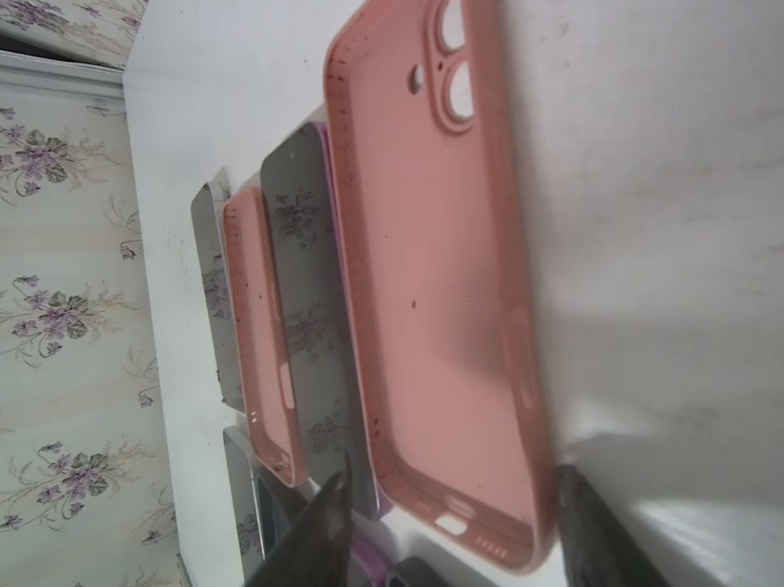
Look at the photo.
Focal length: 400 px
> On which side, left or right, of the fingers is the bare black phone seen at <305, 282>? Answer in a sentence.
Aligning the TCP with the bare black phone seen at <305, 282> requires a shift to the left.
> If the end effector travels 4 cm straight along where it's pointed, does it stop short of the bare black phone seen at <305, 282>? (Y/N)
Y
